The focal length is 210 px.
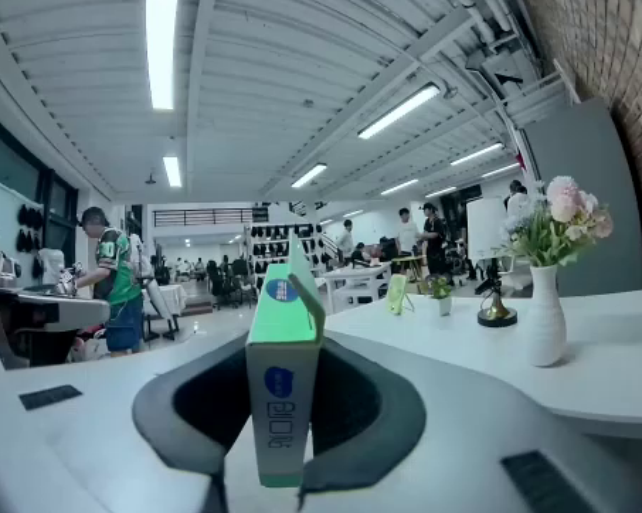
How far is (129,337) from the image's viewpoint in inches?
47.85

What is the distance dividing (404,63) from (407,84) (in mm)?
529

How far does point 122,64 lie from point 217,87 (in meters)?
0.997

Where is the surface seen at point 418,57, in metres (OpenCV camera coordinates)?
(1.039, -1.859, 1.531)

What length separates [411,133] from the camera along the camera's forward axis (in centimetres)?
346.8

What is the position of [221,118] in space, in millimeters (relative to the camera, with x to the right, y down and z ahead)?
(-1239, -1775, 2235)

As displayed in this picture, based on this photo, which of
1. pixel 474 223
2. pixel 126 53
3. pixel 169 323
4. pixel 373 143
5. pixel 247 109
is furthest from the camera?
pixel 373 143

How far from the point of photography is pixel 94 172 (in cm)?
241.8

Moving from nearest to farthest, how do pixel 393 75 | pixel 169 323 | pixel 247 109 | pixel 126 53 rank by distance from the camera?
pixel 126 53
pixel 393 75
pixel 247 109
pixel 169 323

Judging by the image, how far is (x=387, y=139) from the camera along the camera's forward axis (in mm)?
3584

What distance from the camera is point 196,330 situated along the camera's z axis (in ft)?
9.825

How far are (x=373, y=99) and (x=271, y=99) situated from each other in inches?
48.19

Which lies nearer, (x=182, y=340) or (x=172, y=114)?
(x=172, y=114)

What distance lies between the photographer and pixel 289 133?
116.74 inches

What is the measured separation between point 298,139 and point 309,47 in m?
1.750

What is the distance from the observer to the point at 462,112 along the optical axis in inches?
111.23

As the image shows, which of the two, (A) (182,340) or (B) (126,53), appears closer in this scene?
(B) (126,53)

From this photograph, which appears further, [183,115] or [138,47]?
[183,115]

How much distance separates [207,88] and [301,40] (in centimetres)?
110.6

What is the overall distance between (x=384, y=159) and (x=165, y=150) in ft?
13.847

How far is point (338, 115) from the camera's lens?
2.633 m

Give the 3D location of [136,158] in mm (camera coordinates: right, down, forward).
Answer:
(-3001, -1574, 2526)

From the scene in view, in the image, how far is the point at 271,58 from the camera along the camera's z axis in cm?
150.9
